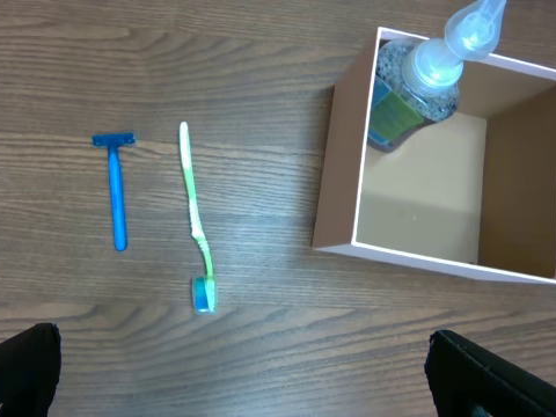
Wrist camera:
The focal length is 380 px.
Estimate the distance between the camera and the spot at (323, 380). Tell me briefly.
Close to 371mm.
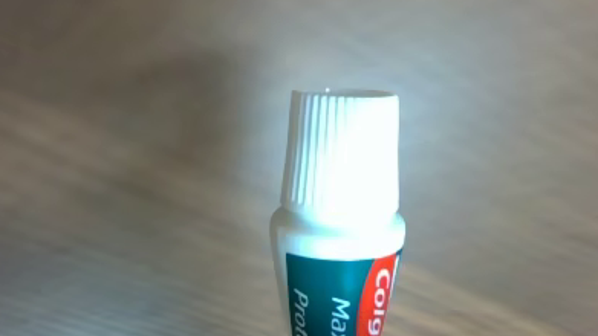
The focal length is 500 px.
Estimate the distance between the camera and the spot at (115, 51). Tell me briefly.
Close to 158mm.
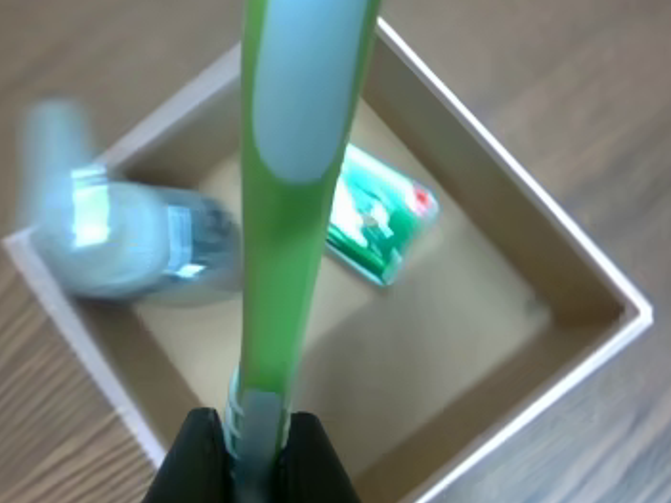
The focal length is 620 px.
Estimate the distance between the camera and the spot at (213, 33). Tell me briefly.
Close to 371mm.
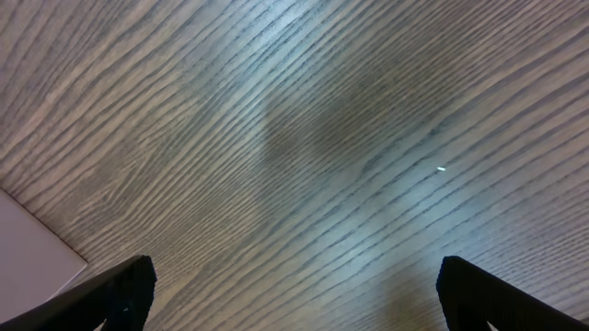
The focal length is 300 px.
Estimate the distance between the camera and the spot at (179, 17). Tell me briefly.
Close to 174mm.
